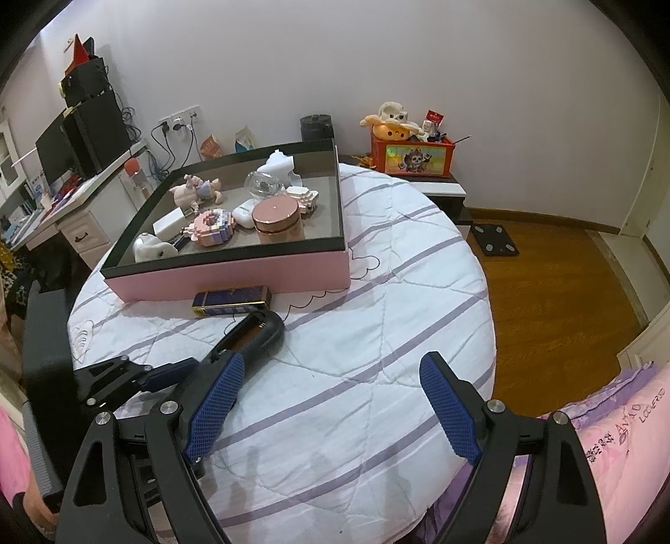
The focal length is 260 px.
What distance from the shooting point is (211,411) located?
0.076 m

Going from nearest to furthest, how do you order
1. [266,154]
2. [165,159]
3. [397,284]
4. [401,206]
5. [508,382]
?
[397,284], [401,206], [266,154], [508,382], [165,159]

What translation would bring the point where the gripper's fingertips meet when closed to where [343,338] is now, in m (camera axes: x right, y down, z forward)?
(0.009, 0.004, 0.073)

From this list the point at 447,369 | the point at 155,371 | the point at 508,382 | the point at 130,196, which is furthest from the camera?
the point at 130,196

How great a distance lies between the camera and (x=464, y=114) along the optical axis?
2.946ft

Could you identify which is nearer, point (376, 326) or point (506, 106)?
point (376, 326)

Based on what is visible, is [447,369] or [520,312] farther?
[520,312]

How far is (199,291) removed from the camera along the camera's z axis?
0.233m

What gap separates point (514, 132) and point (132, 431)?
63.02 inches

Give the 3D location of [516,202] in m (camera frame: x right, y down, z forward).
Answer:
(1.187, -0.542, 1.265)

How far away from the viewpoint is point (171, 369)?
173 mm

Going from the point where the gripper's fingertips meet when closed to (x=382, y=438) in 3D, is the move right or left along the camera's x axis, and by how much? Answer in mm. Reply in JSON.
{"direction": "right", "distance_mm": 35}

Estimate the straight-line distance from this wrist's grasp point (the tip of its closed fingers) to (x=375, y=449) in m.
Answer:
0.079

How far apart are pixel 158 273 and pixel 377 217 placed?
24.6 centimetres

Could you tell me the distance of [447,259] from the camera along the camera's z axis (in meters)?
0.244

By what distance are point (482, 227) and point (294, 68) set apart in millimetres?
1294

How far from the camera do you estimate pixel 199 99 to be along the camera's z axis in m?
0.831

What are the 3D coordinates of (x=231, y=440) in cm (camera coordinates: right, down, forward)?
(-7.2, 11.2, 15.4)

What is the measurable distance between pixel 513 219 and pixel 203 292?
1.817 metres

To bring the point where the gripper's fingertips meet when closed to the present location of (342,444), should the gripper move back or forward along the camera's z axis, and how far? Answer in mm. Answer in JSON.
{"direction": "forward", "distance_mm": 21}

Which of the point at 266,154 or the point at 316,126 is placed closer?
the point at 266,154

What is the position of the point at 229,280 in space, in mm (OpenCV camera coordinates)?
(-91, -6, 222)

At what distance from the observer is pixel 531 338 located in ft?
2.884

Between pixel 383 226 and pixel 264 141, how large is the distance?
3.408ft

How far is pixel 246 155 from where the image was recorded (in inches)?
13.64

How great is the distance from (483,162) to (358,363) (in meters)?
1.411

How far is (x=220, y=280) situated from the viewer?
22.2 centimetres
